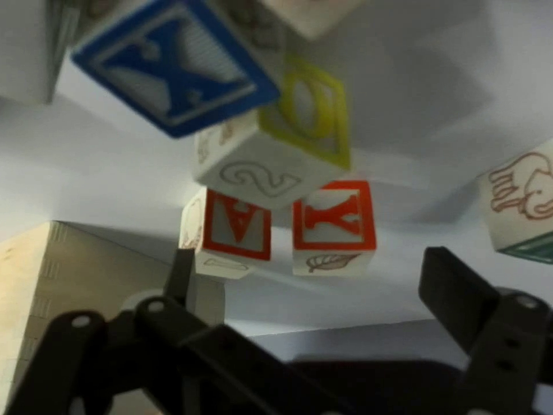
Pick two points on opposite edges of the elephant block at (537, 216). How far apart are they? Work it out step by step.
True span: about 4.1 cm
Edge pixels: (537, 147), (537, 261)
Span in pixels = 261 - 147 = 114 px
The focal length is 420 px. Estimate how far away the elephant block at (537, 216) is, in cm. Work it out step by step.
Depth = focal length * true span / span in pixels = 420 * 4.1 / 114 = 15.1 cm
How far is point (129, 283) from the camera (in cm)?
24.2
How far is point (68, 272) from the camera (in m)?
0.21
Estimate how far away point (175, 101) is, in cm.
8.4
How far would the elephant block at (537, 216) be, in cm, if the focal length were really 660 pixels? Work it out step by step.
Depth = focal length * true span / span in pixels = 660 * 4.1 / 114 = 23.7 cm
